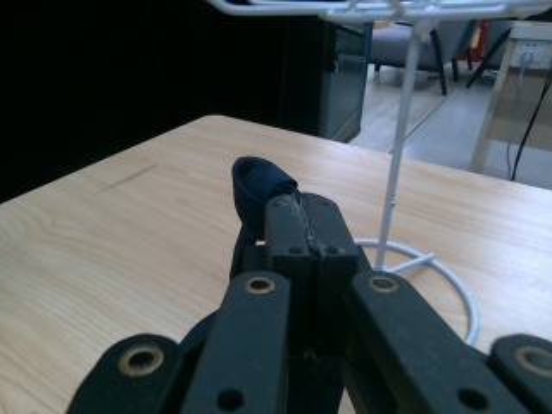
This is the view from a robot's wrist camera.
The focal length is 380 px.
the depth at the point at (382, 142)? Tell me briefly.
Estimated at 222.9 cm.
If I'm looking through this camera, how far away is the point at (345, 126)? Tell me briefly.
Close to 196.5 cm.
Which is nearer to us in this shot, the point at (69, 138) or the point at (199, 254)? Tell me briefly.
The point at (199, 254) is nearer.
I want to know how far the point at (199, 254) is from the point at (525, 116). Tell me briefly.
roughly 138.0 cm
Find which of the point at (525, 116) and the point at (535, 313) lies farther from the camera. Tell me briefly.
The point at (525, 116) is more distant.
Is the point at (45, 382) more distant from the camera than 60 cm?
no
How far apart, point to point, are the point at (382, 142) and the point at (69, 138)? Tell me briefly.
168.5 cm or so.
